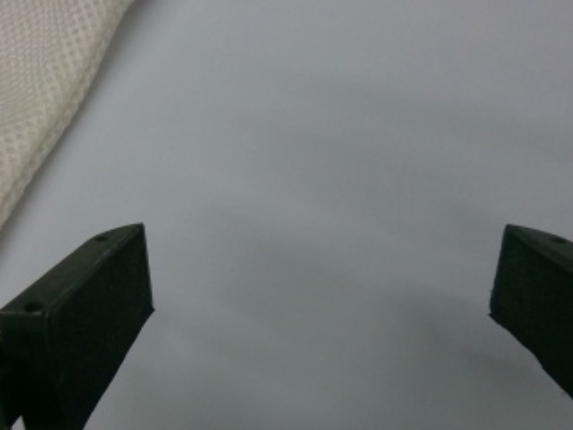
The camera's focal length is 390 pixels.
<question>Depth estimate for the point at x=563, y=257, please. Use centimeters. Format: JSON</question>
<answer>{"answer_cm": 7.2}</answer>
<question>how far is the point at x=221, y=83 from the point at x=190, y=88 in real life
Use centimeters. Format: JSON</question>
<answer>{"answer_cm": 1.3}</answer>
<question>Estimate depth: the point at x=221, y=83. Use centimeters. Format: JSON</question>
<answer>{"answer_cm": 16.0}</answer>
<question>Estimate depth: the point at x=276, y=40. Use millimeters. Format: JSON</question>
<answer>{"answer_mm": 169}</answer>
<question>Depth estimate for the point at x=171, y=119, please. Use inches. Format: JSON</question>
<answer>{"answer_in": 6.1}</answer>
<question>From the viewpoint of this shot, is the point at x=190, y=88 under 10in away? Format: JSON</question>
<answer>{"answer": true}</answer>
